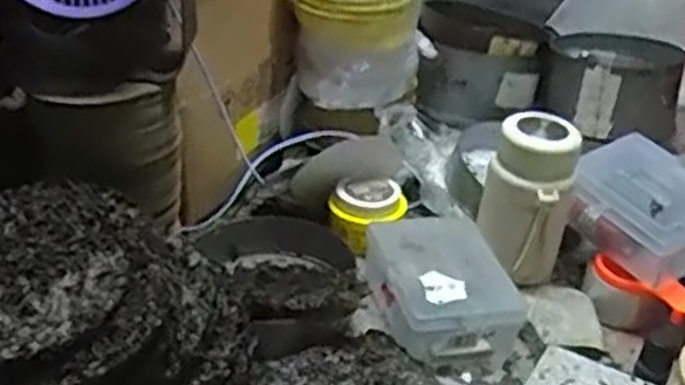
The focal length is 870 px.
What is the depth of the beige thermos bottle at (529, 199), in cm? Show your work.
Opposite edges: (551, 113), (513, 283)
Real size ≈ 19.5 cm
Size in the image = √((551 - 513)² + (283 - 113)²) = 174 px
Distance = focal length × real size / size in the image = 870 × 19.5 / 174 = 97.5 cm
